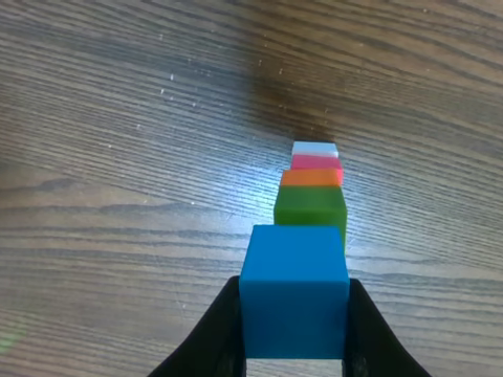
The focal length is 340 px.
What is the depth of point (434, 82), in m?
0.20
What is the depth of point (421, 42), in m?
0.20
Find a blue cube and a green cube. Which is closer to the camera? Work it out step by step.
Blue cube: pixel (293, 278), depth ≈ 8.3 cm
Green cube: pixel (310, 204), depth ≈ 12.2 cm
Depths: 8.3 < 12.2
Closer to the camera: blue cube
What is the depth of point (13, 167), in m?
0.23
